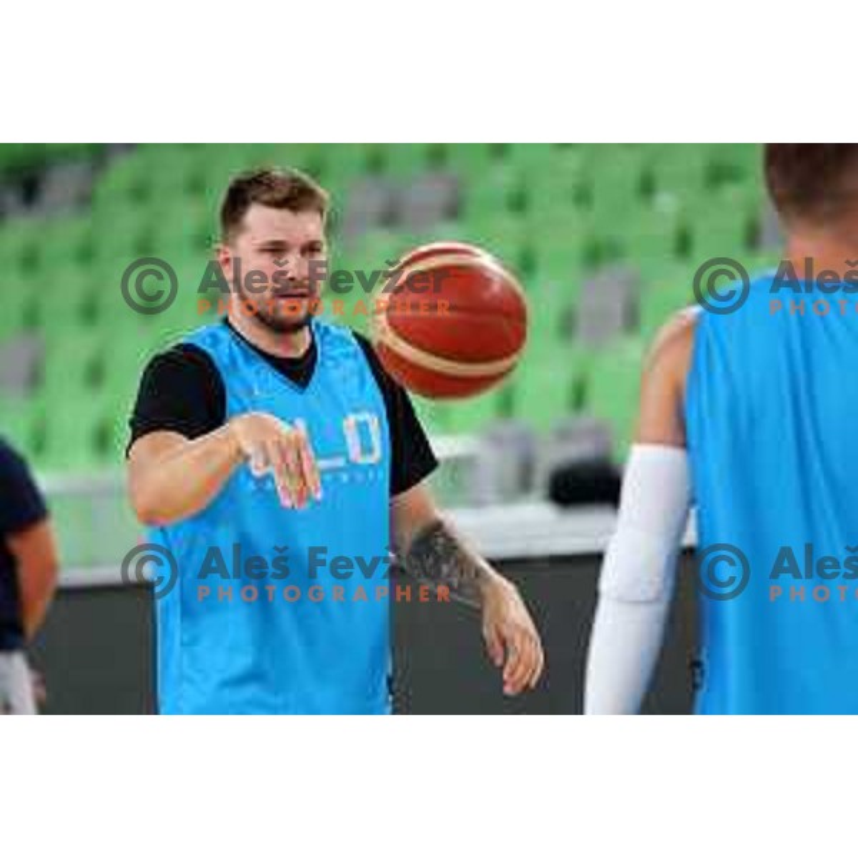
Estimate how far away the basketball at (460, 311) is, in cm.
760.5
